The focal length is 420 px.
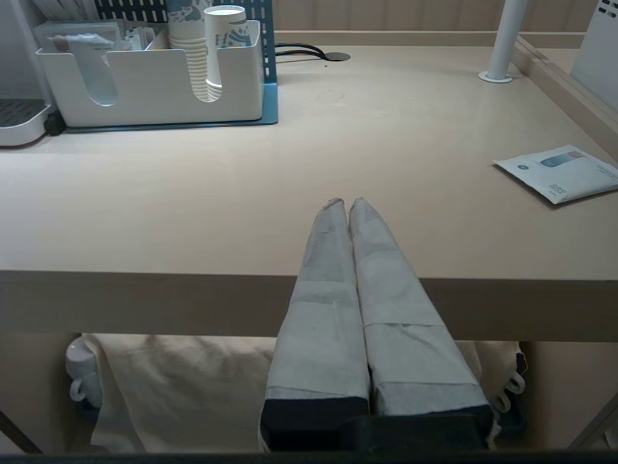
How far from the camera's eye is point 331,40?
0.88 meters

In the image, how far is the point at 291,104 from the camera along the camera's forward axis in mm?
653

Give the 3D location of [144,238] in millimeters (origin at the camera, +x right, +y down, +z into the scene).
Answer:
(-158, 6, 405)

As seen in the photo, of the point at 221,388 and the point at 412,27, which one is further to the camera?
the point at 412,27

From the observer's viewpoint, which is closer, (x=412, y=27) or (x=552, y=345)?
(x=552, y=345)

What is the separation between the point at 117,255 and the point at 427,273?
0.28 meters

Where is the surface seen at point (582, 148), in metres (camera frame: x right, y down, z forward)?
(0.348, -0.106, 0.533)

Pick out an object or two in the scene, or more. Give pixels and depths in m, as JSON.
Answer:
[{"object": "worktop", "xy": [221, 193], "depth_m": 0.463}]

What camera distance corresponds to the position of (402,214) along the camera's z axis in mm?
431

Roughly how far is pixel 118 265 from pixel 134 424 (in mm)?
470

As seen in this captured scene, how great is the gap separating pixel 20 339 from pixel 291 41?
0.72 metres

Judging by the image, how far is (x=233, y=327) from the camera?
414 millimetres

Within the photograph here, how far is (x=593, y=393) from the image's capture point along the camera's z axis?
0.54m

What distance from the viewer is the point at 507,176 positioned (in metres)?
0.48

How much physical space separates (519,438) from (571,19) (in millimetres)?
822

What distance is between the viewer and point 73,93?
1.817ft

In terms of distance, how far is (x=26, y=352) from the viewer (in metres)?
0.62
